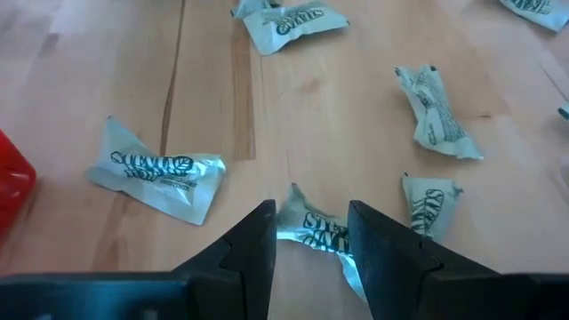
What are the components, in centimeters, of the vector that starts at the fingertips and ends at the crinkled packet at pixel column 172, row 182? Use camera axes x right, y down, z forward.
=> (-5.9, -1.0, 1.4)
